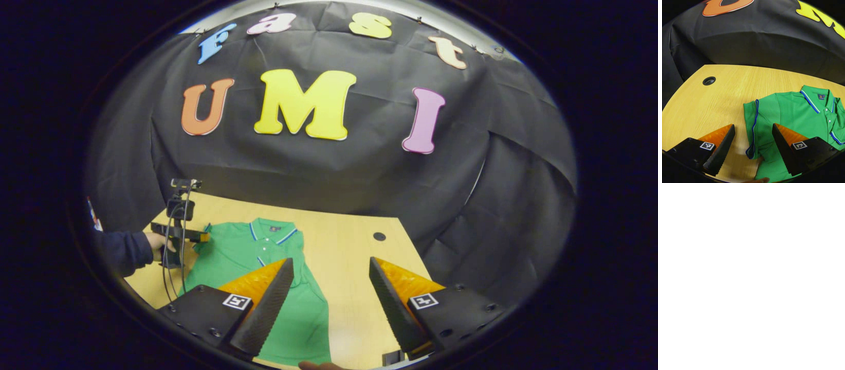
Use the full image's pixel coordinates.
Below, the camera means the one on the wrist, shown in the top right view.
What distance separates the sleeve at 751,127 from the camera (inches)? 6.0 in
Which is closer to the camera if you compare the green polo shirt at 794,114 and the surface at 713,141? The surface at 713,141
Depth ordering question: the surface at 821,88 in front of the surface at 807,130 relative to the camera? Reply YES or NO. NO
